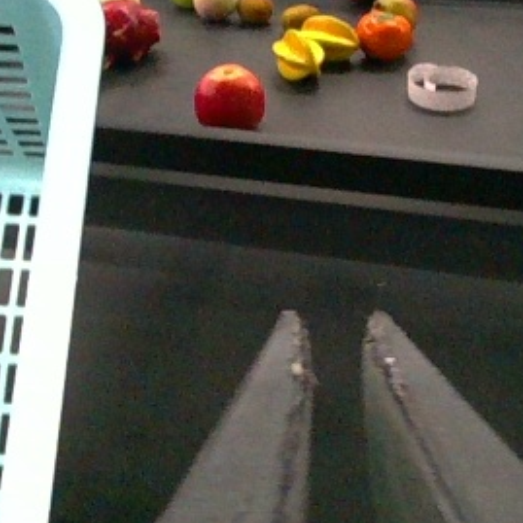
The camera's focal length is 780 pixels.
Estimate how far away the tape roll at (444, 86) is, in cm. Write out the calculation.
Real size ≈ 9.5 cm
Edge pixels: (407, 88), (477, 88)
Size in the image = 477 − 407 = 70 px
Depth = focal length × real size / size in the image = 780 × 9.5 / 70 = 105.9 cm
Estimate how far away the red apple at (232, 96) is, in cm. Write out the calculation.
Real size ≈ 9.0 cm
Edge pixels: (195, 96), (265, 96)
Size in the image = 265 − 195 = 70 px
Depth = focal length × real size / size in the image = 780 × 9.0 / 70 = 100.3 cm
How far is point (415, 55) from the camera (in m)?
1.223
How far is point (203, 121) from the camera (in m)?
1.015
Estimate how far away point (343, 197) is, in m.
0.779
